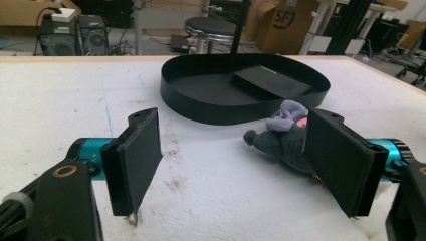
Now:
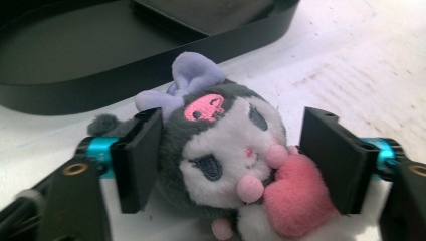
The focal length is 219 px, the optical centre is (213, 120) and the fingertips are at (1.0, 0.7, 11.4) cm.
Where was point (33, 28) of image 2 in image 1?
[180, 81]
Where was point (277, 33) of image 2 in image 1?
[317, 103]
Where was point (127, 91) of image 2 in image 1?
[244, 119]
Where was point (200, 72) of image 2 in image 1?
[296, 109]
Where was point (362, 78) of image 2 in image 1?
[369, 133]
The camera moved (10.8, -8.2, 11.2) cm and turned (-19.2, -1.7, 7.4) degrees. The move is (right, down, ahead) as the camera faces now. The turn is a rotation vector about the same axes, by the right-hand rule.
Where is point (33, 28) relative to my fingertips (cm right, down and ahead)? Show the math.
Match in image 1: (180, 81)
Lens distortion: small
With the camera's turn undone = (180, 81) rotated by (19.2, 1.7, -7.4) degrees = (173, 3)
Disparity in x = 173 - 33 = 140 px
Pixels from centre = 173 - 213 = -40 px
Depth = (focal length × move right - pixels from centre × move ahead) / disparity = (219 × 10.8 - (-40) × 11.2) / 140 = (2365.2 - (-448)) / 140 = 2813.2 / 140 = 20.1 cm
Right of the camera ≈ -16.7 cm
Down from the camera ≈ -8.6 cm
Offset = (right, down, depth) - fingertips = (-16.7, -8.6, 20.1) - (1.0, 0.7, 11.4) = (-17.7, -9.3, 8.7) cm
Is that point where the fingertips would close? no
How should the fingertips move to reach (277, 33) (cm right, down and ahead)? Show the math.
Match in image 1: (317, 103)
Lens distortion: small
With the camera's turn undone = (317, 103) rotated by (19.2, 1.7, -7.4) degrees = (328, 7)
Disparity in x = 328 - 277 = 51 px
Pixels from centre = 328 - 213 = 115 px
Depth = (focal length × move right - pixels from centre × move ahead) / disparity = (219 × 10.8 - 115 × 11.2) / 51 = (2365.2 - 1288) / 51 = 1077.2 / 51 = 21.1 cm
Right of the camera = (x - centre x) × depth / focal length = (277 - 213) × 21.1 / 219 = 6.2 cm
Down from the camera = (y - centre y) × depth / focal length = (33 - 120) × 21.1 / 219 = -8.4 cm
Offset = (right, down, depth) - fingertips = (6.2, -8.4, 21.1) - (1.0, 0.7, 11.4) = (5.2, -9.1, 9.7) cm
Is that point where the fingertips would close? no
